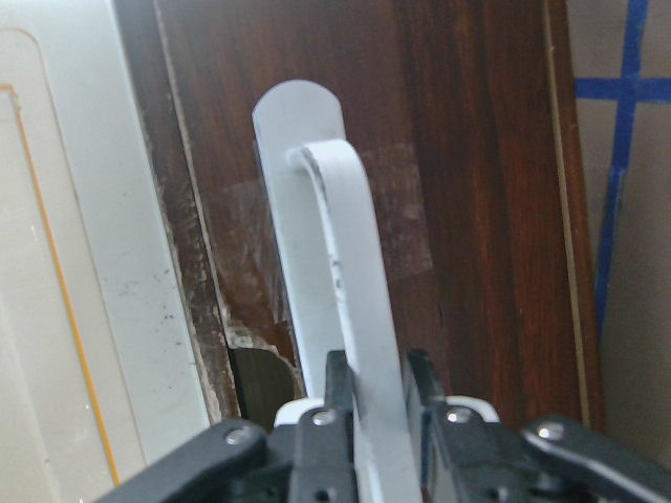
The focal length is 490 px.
1. which one is more distant the long white bar handle at pixel <336, 263> or pixel <139, 42>
pixel <139, 42>
2. Could you figure out which of pixel <192, 278> and pixel <366, 263> is farther away?
pixel <192, 278>
3. distance from pixel <366, 263> to the long white bar handle at pixel <336, 263> in mm? Number only.
9
4. Of pixel <300, 129> and pixel <440, 50>, which has the smaller depth?
pixel <300, 129>
5. What's the spatial distance between pixel <639, 220> and pixel <192, 278> in mm? Number only.
204
6. What's the distance from my viewpoint to pixel <230, 115> in mm? Number only.
199
